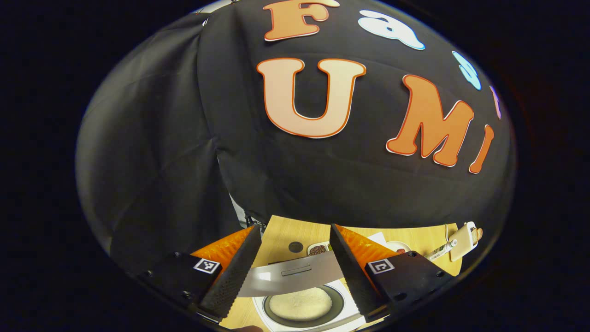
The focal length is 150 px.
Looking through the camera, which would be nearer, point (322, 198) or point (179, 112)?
point (179, 112)

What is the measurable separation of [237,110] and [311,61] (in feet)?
1.124

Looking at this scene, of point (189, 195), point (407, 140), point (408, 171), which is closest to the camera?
point (407, 140)

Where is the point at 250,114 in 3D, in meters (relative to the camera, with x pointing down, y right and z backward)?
(-0.228, -0.170, -0.507)

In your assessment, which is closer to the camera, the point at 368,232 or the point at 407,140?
the point at 407,140

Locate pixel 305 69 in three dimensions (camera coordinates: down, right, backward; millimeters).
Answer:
(-320, 29, -339)

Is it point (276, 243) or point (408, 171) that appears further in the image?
point (276, 243)

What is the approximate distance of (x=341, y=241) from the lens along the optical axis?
0.355ft

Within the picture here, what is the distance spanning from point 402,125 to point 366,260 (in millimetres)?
446

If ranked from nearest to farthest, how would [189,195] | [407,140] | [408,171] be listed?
[407,140], [408,171], [189,195]

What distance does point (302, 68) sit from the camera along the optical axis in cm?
33.8

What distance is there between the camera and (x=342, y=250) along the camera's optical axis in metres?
0.101

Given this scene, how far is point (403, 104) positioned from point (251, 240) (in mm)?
494

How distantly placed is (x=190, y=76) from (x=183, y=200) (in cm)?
58.6

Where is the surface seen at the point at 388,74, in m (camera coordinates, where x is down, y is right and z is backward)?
(-0.293, 0.259, -0.271)

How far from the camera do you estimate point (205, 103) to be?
1.553ft

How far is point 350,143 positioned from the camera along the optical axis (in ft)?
1.465

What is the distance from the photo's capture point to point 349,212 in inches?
25.40

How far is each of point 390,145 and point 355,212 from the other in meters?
0.407

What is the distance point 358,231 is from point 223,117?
0.805m

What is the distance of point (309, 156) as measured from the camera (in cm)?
52.8

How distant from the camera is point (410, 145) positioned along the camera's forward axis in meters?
0.372

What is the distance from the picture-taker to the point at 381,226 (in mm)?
649
